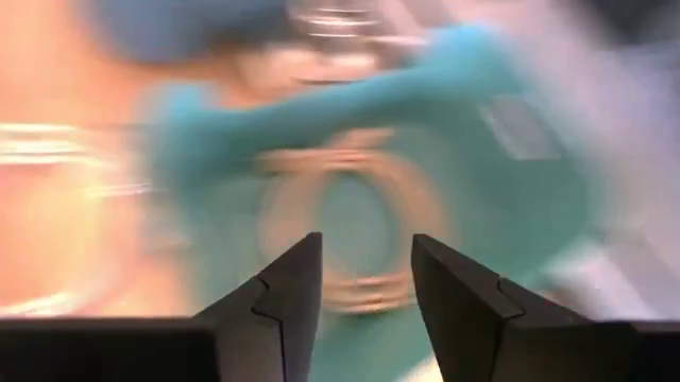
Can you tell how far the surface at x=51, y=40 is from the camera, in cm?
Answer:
31.4cm
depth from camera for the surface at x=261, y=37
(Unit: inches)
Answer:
12.7in
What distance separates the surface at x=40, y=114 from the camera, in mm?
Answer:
286mm
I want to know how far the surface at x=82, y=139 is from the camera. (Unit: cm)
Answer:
28.4cm
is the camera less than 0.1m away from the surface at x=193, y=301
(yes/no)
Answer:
no
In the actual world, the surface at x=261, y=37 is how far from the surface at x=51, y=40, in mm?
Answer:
191mm
